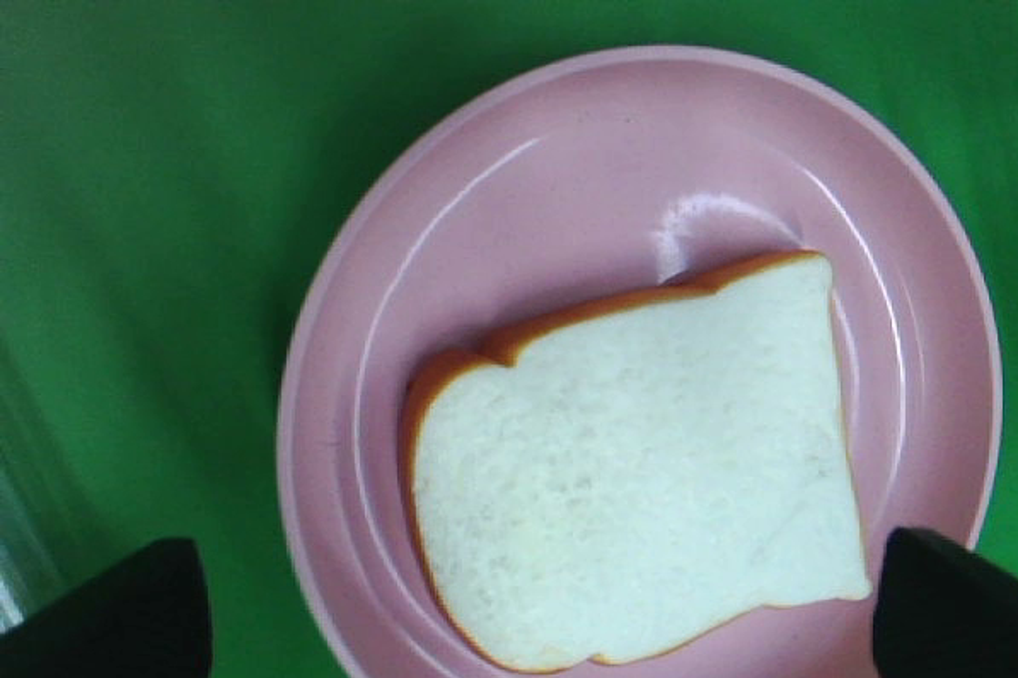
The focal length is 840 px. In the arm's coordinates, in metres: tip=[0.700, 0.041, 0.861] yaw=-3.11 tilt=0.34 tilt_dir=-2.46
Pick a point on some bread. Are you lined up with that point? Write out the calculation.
Bread: pixel (626, 477)
Where the gripper would land: (430, 432)
Gap right in the picture ≈ 0.052 m
Gap up in the picture ≈ -0.014 m
Picture right, in the arm's axes = (cos(yaw), sin(yaw)) = (cos(-3.11), sin(-3.11)) = (-1.000, -0.032)
Picture up, in the arm's axes = (-sin(yaw), cos(yaw)) = (0.032, -1.000)
Move = gap right × picture right + gap up × picture up = 0.052 × (-1.000, -0.032) + (-0.014) × (0.032, -1.000) = (-0.052, 0.012) m
Target = tip + move = (0.700, 0.041) + (-0.052, 0.012) = (0.648, 0.053) m
Length of the move = √((-0.052)² + 0.012²) = 0.053 m
Lined up (within 0.02 m)? 0.053 ≥ 0.02, so no
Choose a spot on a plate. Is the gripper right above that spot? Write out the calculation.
Plate: pixel (623, 169)
Where the gripper would land: (430, 432)
Gap right in the picture ≈ 0.054 m
Gap up in the picture ≈ 0.069 m
Picture right, in the arm's axes = (cos(yaw), sin(yaw)) = (cos(-3.11), sin(-3.11)) = (-1.000, -0.032)
Picture up, in the arm's axes = (-sin(yaw), cos(yaw)) = (0.032, -1.000)
Move = gap right × picture right + gap up × picture up = 0.054 × (-1.000, -0.032) + 0.069 × (0.032, -1.000) = (-0.052, -0.071) m
Target = tip + move = (0.700, 0.041) + (-0.052, -0.071) = (0.648, -0.030) m
Length of the move = √((-0.052)² + (-0.071)²) = 0.088 m
Lined up (within 0.02 m)? 0.088 ≥ 0.02, so no
